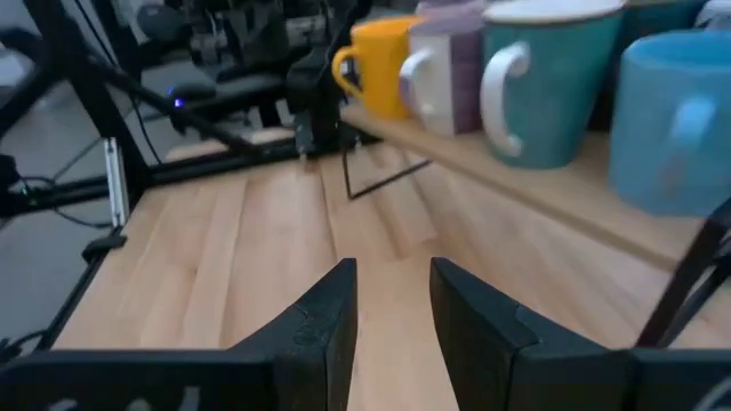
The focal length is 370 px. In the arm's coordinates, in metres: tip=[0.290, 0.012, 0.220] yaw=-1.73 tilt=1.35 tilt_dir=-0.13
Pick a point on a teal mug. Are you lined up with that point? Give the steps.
Teal mug: at (687, 137)
Spot straight below the gripper: below the picture
Error right in the picture ≈ 0.154 m
Error up in the picture ≈ 0.095 m
Picture right, in the arm's axes = (cos(yaw), sin(yaw)) = (cos(-1.73), sin(-1.73)) = (-0.159, -0.987)
Picture up, in the arm's axes = (-sin(yaw), cos(yaw)) = (0.987, -0.159)
Move = error right * picture right + error up * picture up = 0.154 * (-0.159, -0.987) + 0.095 * (0.987, -0.159) = (0.069, -0.167) m
New position = tip + move = (0.290, 0.012) + (0.069, -0.167) = (0.359, -0.155) m
Length of the move = sqrt(0.069^2 + (-0.167)^2) = 0.181 m
Lined up (within 0.02 m)? 0.181 >= 0.02, so no
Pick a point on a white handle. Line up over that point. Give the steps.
White handle: at (508, 63)
Spot straight below the gripper: below the picture
Error right in the picture ≈ 0.091 m
Error up in the picture ≈ 0.184 m
Picture right, in the arm's axes = (cos(yaw), sin(yaw)) = (cos(-1.73), sin(-1.73)) = (-0.159, -0.987)
Picture up, in the arm's axes = (-sin(yaw), cos(yaw)) = (0.987, -0.159)
Move = error right * picture right + error up * picture up = 0.091 * (-0.159, -0.987) + 0.184 * (0.987, -0.159) = (0.167, -0.119) m
New position = tip + move = (0.290, 0.012) + (0.167, -0.119) = (0.457, -0.107) m
Length of the move = sqrt(0.167^2 + (-0.119)^2) = 0.205 m
Lined up before the move (within 0.02 m)? 0.205 >= 0.02, so no
